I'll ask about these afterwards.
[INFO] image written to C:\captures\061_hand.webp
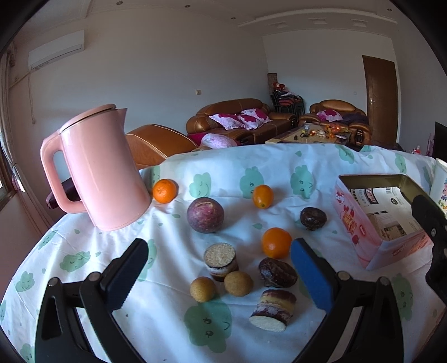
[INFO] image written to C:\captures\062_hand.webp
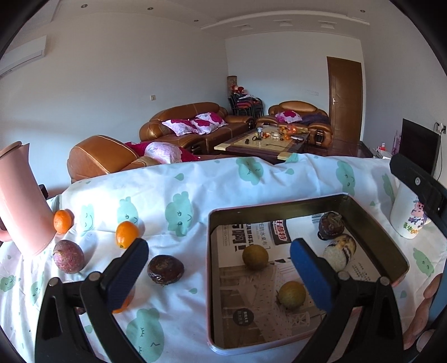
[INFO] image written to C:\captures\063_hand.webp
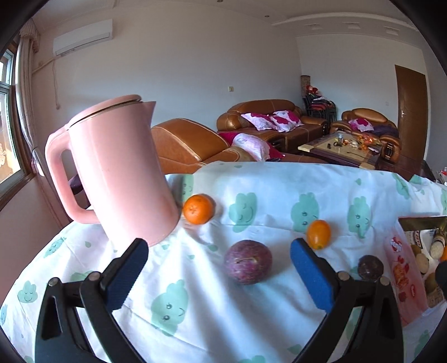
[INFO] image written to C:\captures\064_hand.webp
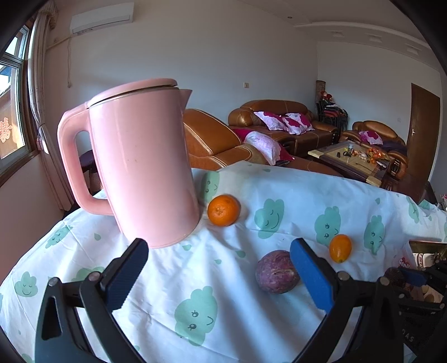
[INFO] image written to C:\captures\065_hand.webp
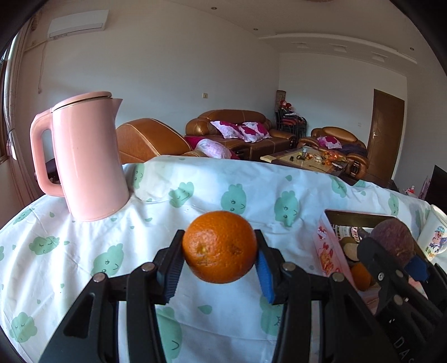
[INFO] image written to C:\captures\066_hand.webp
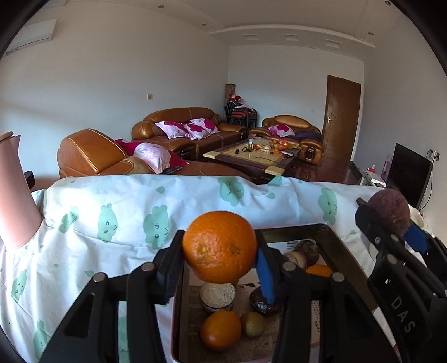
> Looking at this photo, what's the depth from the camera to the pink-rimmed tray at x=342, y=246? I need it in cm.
16.7
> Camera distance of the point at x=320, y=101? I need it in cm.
312.9
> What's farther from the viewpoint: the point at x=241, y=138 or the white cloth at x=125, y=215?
point at x=241, y=138
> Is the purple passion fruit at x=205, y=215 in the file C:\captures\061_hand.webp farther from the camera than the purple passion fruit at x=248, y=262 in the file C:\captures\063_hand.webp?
yes
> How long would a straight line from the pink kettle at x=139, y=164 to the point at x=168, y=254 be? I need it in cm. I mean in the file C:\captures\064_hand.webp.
12.4
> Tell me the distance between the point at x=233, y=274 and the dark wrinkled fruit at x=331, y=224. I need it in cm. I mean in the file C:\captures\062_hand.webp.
13.5
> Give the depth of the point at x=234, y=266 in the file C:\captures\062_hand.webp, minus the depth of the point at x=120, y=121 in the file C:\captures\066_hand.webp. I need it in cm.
-186.6
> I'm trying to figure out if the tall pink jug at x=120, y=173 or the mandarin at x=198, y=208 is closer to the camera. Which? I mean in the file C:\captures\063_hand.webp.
tall pink jug
